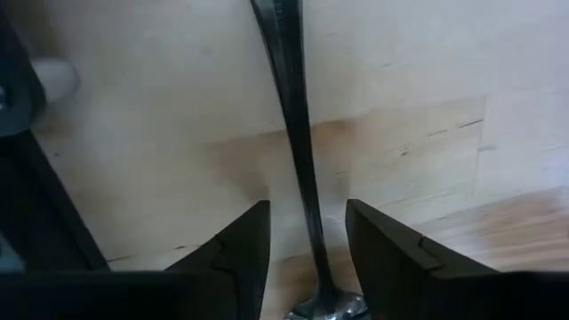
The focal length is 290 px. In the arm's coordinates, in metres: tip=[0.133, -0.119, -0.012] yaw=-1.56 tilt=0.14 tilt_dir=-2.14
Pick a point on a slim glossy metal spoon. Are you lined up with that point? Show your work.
Slim glossy metal spoon: pixel (298, 169)
Spot straight below the gripper: (311, 208)
Error right in the picture ≈ -0.006 m
Error up in the picture ≈ 0.017 m
Picture right, in the arm's axes = (cos(yaw), sin(yaw)) = (cos(-1.56), sin(-1.56)) = (0.011, -1.000)
Picture up, in the arm's axes = (-sin(yaw), cos(yaw)) = (1.000, 0.011)
Move = error right * picture right + error up * picture up = -0.006 * (0.011, -1.000) + 0.017 * (1.000, 0.011) = (0.017, 0.006) m
New position = tip + move = (0.133, -0.119) + (0.017, 0.006) = (0.150, -0.113) m
Length of the move = sqrt(0.017^2 + 0.006^2) = 0.018 m
Lined up (within 0.02 m)? 0.018 < 0.02, so yes
